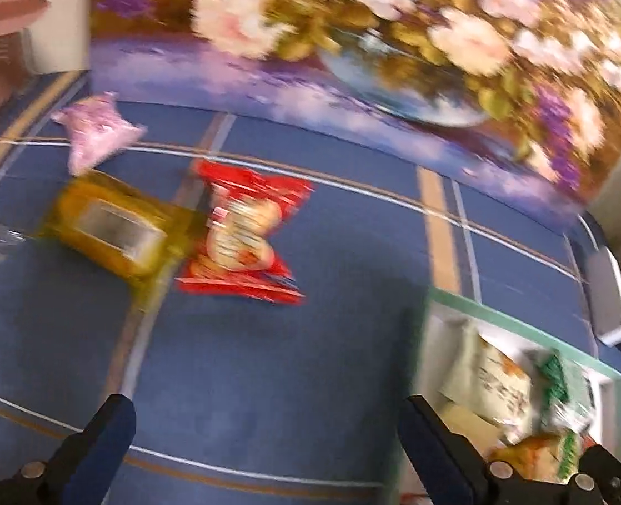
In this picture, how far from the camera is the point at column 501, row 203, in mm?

Roughly 354 mm

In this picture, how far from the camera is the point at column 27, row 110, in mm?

Roughly 270 mm

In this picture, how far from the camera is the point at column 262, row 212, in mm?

Roughly 186 mm

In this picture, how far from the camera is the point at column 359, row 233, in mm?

Roughly 264 mm

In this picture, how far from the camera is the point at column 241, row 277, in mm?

Roughly 199 mm

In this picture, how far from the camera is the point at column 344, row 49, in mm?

Roughly 264 mm

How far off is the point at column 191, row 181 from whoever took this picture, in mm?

Roughly 253 mm

